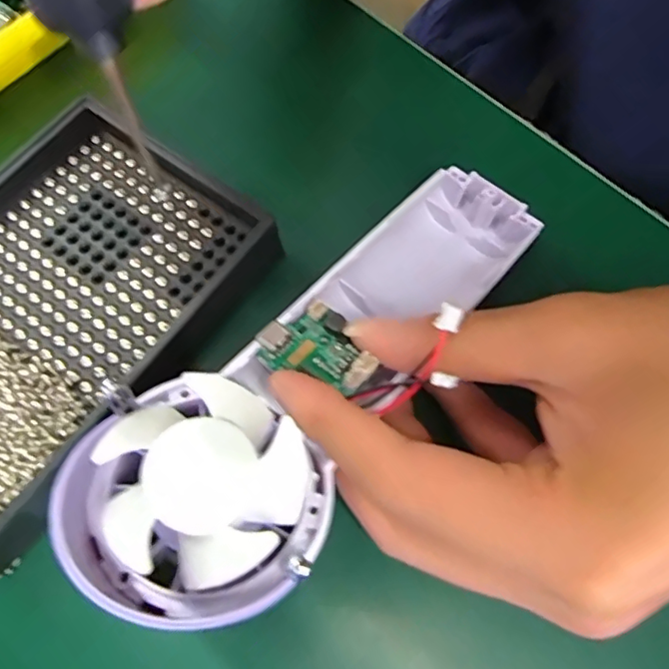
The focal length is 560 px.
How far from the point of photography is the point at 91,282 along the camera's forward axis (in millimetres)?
189

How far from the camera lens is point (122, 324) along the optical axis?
18.5 centimetres

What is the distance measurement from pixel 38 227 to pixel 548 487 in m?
0.18

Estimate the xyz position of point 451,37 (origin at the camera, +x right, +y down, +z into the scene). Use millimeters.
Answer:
(77, -194, 367)

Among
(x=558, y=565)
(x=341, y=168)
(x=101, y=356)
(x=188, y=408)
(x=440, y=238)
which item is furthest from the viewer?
(x=341, y=168)

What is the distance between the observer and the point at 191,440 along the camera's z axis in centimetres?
13.5

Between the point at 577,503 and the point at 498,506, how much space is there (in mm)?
15

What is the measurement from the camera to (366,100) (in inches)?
9.44

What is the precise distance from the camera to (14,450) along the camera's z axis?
0.17m

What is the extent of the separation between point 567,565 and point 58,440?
0.14 meters

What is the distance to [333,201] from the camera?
232 mm

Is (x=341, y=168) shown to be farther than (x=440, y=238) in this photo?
Yes

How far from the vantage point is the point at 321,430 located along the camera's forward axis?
0.464 ft

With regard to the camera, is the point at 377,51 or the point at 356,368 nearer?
the point at 356,368

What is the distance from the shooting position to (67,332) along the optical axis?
0.18 meters

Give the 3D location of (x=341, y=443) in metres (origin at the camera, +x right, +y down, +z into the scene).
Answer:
(0.002, 0.027, 0.137)

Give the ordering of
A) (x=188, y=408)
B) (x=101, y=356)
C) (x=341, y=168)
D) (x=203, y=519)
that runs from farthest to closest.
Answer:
(x=341, y=168)
(x=101, y=356)
(x=188, y=408)
(x=203, y=519)

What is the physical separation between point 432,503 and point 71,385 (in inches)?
4.69

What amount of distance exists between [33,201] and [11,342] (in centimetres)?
5.4

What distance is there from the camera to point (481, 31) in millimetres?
351

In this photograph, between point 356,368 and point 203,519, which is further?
point 356,368

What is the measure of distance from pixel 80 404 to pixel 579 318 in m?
0.14

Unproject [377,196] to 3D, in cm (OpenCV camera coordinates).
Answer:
(1.8, -5.8, 23.7)
